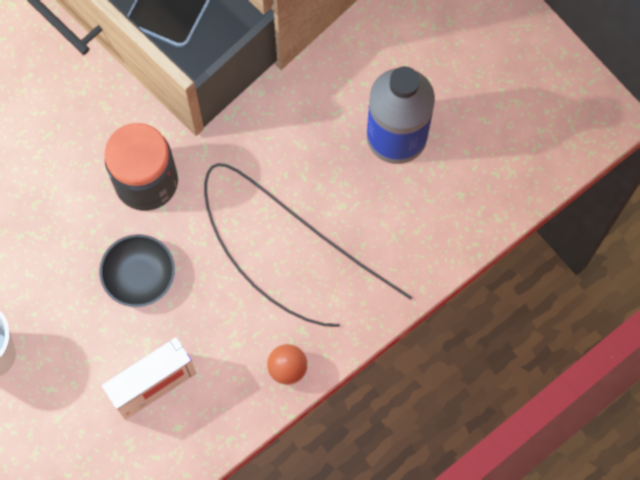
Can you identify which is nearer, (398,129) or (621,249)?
(398,129)

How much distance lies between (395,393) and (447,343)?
10.8cm

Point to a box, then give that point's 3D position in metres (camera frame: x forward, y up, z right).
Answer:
(150,379), at (1.507, -0.141, -0.171)

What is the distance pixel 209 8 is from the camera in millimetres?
1691

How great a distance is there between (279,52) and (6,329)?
0.421m

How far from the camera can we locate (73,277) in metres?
1.610

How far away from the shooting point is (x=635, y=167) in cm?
179.4

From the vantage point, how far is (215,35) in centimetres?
168.1

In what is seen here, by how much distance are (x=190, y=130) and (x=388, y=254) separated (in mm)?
258

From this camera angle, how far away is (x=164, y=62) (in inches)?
60.07

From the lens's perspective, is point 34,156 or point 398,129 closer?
point 398,129

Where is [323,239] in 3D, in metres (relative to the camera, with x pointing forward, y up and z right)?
(1.619, 0.001, 0.004)

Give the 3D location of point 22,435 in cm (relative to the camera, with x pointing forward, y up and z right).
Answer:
(156.2, -20.5, -31.1)

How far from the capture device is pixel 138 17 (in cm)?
167.9

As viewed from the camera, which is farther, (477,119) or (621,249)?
(621,249)

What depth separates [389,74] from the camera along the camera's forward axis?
5.059 ft

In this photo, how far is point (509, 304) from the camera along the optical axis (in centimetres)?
223.3

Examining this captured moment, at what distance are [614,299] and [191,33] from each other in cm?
87.2
